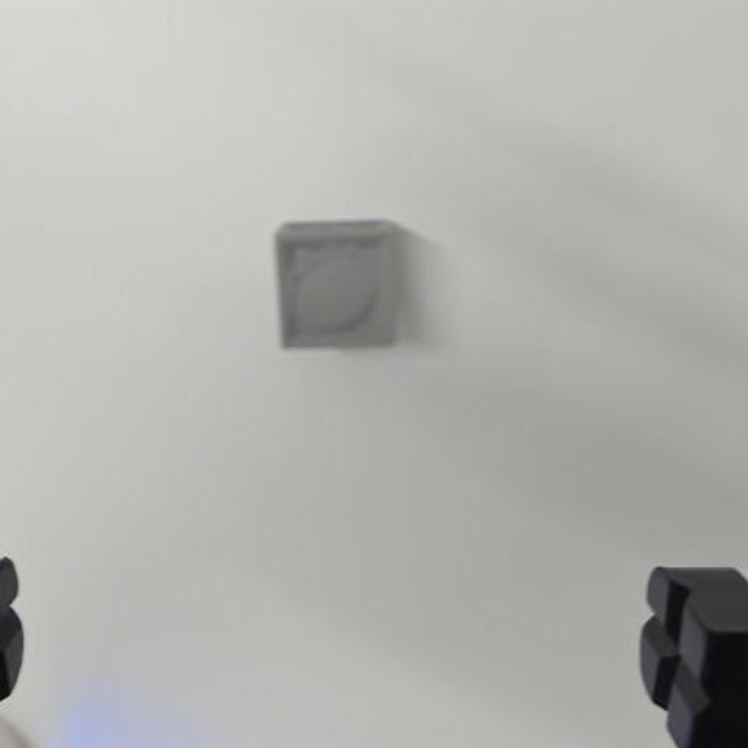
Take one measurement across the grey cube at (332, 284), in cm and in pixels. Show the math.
Physical span ≈ 5.2 cm
Endpoints: (279, 284), (395, 284)
Apparent span = 395 − 279 = 116 px
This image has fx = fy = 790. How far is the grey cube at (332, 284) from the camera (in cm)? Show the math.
Depth = focal length × physical span / apparent span = 790 × 5.2 / 116 = 35.4 cm
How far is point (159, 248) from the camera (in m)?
0.40
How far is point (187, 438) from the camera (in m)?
0.43
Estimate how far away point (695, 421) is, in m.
0.42
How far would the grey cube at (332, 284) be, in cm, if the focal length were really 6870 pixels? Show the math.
Depth = focal length × physical span / apparent span = 6870 × 5.2 / 116 = 308.0 cm
